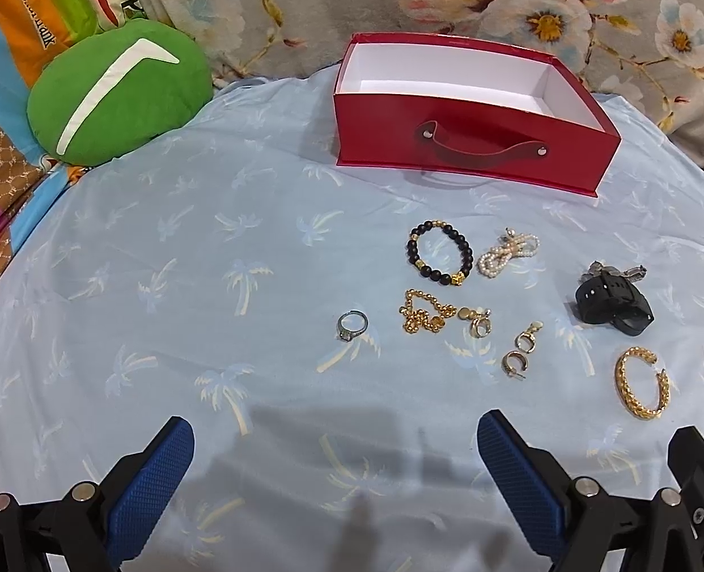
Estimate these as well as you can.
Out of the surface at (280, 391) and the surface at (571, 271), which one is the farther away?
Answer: The surface at (571, 271)
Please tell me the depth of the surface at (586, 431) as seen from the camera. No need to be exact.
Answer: 180 millimetres
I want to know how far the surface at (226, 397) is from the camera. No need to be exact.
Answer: 208 millimetres
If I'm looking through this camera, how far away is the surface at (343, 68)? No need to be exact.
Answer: 379 millimetres
